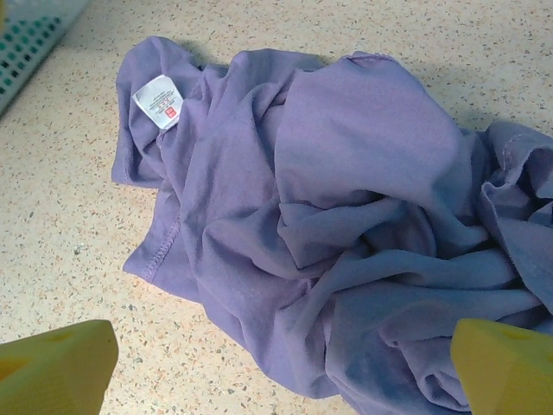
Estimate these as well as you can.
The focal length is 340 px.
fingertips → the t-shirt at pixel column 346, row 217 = 3.1 inches
